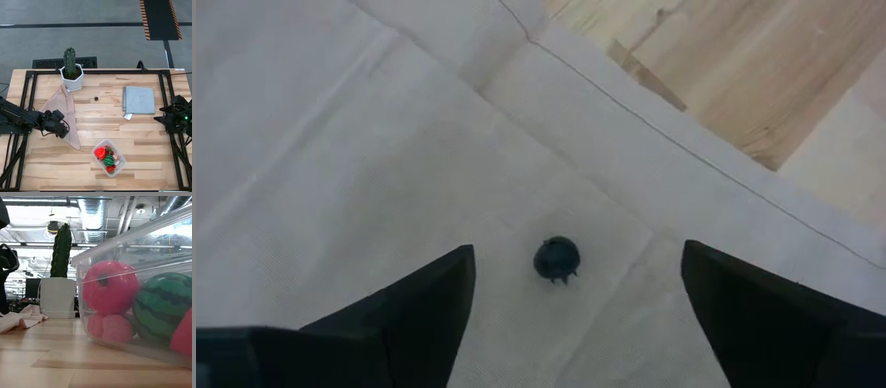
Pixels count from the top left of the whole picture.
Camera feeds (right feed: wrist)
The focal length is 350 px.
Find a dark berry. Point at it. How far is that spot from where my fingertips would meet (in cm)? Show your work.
Where the fingertips would meet: at (577, 258), depth: about 11.0 cm
Dark berry: at (557, 259), depth: about 11.9 cm
Forward = object depth - fingertip depth = 11.9 - 11.0 = 0.9 cm
Right of the fingertips: about -0.6 cm
Down from the fingertips: about 0.2 cm
Total distance = sqrt(forward^2 + right^2 + down^2) = sqrt(0.9^2 + (-0.6)^2 + 0.2^2) = 1.1 cm
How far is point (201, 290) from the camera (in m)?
0.107
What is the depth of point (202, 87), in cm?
11.5
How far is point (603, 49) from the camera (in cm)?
14.0
